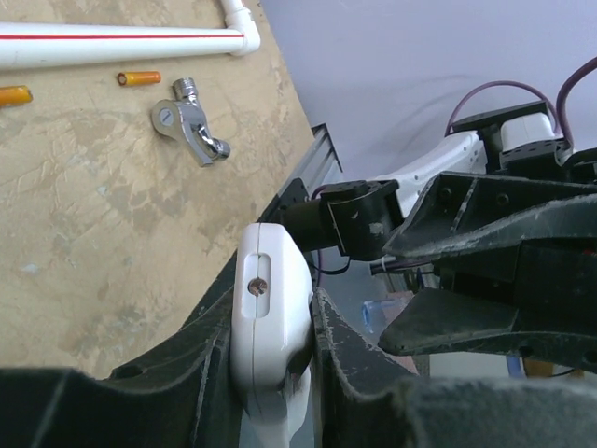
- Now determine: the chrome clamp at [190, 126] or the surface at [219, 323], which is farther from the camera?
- the chrome clamp at [190, 126]
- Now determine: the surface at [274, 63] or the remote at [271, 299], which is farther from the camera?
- the surface at [274, 63]
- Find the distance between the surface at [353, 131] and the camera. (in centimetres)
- 73.2 centimetres
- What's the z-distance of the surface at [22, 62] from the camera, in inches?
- 9.2 inches
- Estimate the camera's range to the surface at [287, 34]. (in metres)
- 0.671 metres
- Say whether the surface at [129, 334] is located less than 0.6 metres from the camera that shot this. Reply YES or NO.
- YES
